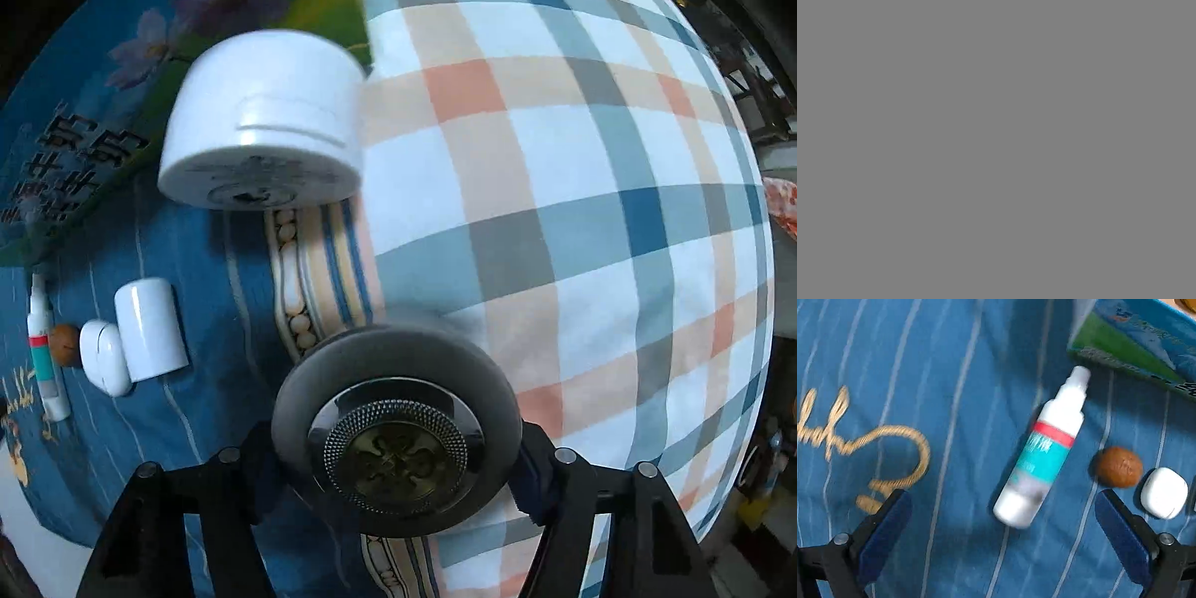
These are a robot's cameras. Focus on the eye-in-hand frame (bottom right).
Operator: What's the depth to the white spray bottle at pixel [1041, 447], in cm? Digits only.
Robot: 15.2
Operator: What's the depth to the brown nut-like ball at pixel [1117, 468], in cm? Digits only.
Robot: 15.7
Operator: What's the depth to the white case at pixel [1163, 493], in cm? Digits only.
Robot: 15.8
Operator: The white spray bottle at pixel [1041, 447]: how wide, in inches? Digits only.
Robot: 1.2
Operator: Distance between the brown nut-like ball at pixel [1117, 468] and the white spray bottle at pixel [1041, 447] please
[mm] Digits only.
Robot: 65
